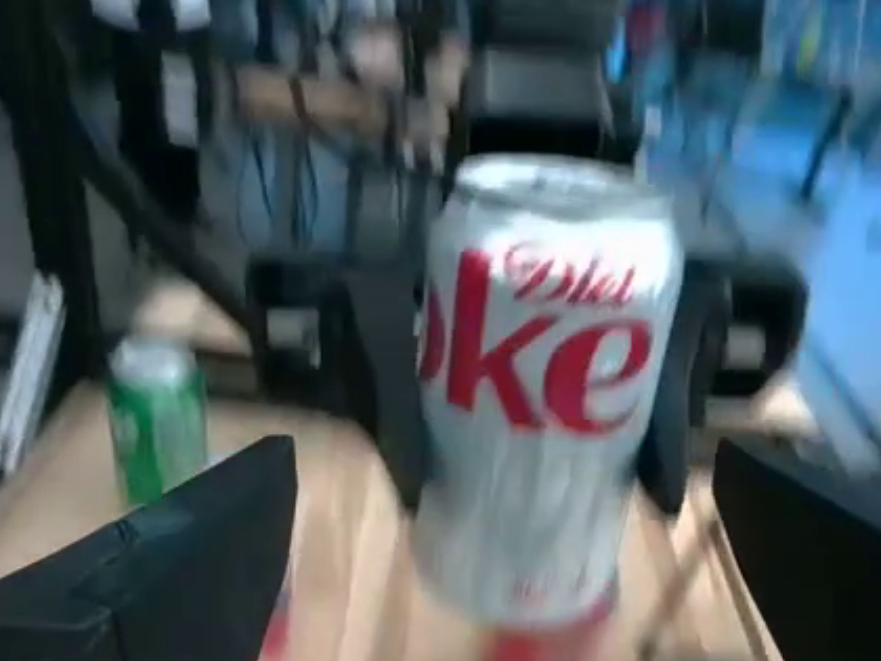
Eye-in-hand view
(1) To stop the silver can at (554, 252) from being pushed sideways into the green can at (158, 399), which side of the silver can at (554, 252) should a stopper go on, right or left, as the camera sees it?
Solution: left
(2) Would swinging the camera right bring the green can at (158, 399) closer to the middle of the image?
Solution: no
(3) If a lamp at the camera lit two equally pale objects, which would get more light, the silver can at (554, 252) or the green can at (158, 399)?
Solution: the silver can
